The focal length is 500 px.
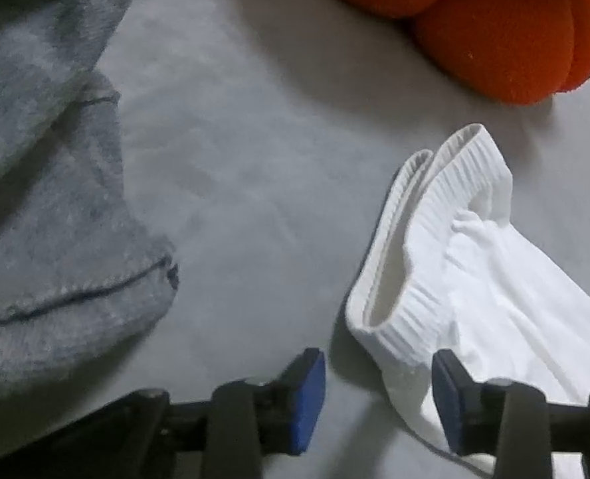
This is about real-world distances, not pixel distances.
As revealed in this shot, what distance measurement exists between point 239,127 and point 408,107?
10.9 centimetres

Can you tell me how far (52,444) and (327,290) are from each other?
4.42 inches

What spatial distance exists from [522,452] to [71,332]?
80 mm

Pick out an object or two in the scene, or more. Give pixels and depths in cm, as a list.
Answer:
- white garment (446,280): 18.0 cm

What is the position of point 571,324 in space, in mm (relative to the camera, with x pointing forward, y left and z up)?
(228, -144, -46)

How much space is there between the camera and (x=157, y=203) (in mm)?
152

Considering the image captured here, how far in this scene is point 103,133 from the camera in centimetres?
13.2

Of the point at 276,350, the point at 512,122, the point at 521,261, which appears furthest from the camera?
the point at 512,122

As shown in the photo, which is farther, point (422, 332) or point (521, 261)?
point (521, 261)

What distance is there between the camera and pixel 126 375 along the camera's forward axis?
124 millimetres

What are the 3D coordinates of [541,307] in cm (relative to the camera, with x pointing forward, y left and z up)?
(21.9, -12.0, -3.4)

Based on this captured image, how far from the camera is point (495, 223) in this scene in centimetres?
21.3

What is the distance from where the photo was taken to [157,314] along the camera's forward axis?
11.6cm

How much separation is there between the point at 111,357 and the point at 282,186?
0.089 m

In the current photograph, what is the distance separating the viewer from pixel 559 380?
210 mm

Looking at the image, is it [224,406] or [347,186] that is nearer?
[224,406]

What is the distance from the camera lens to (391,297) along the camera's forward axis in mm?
164

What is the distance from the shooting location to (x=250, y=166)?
0.178m
